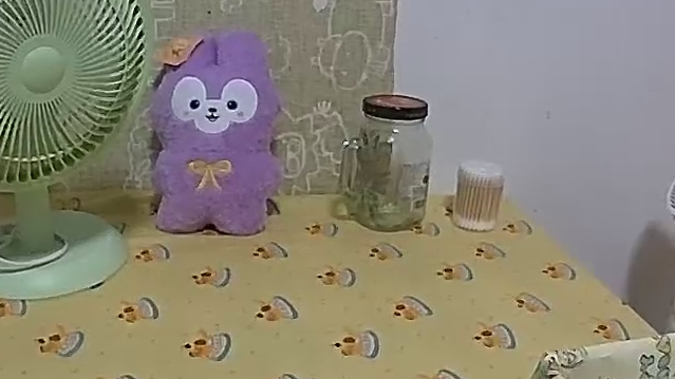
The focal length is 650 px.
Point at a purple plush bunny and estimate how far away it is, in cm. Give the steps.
Location: (214, 139)
Edges: (212, 34), (218, 233)
Size in the image = sqrt((218 - 212)^2 + (233 - 34)^2) = 199 px
Real size: about 22.1 cm
Distance from the camera = focal length * real size / size in the image = 650 * 22.1 / 199 = 72.2 cm
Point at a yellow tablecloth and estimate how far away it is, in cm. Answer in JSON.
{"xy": [241, 351], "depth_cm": 49.0}
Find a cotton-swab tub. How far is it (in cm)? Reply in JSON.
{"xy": [481, 197], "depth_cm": 70.0}
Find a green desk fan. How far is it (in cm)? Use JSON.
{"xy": [19, 108], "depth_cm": 45.6}
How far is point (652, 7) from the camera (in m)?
0.75
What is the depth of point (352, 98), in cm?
76.9
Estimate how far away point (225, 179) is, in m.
0.67
